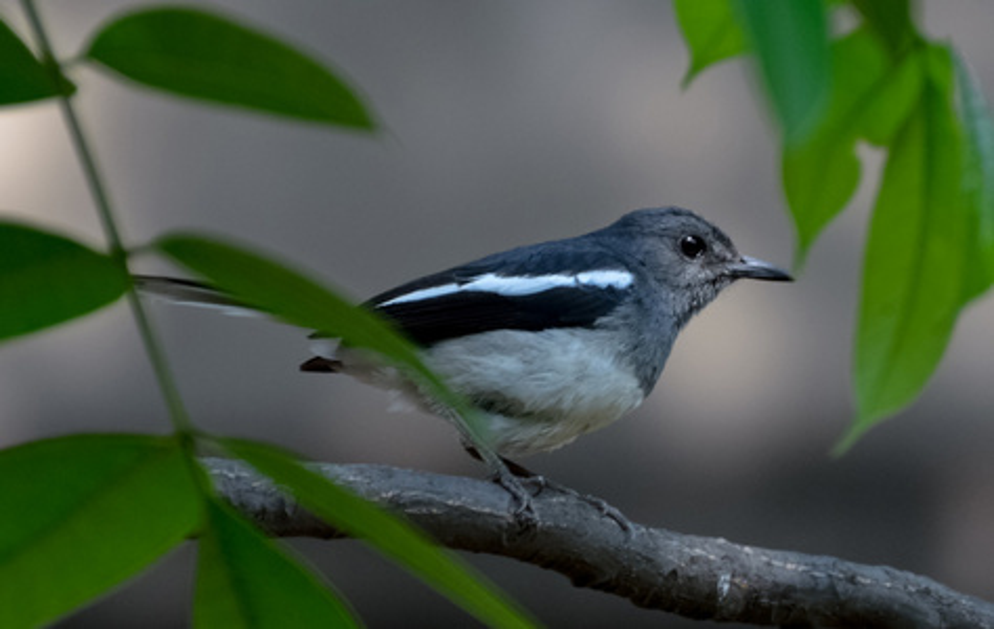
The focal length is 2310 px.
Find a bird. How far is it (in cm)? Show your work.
Position in the image: (546, 326)
Edge pixels: (143, 288), (785, 275)
Size in the image = sqrt((785 - 143)^2 + (288 - 275)^2) = 642 px
Physical size: about 18.3 cm
Depth = focal length * physical size / size in the image = 2310 * 18.3 / 642 = 65.8 cm
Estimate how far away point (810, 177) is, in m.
0.391
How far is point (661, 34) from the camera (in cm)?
84.3
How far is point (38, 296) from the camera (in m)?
0.342
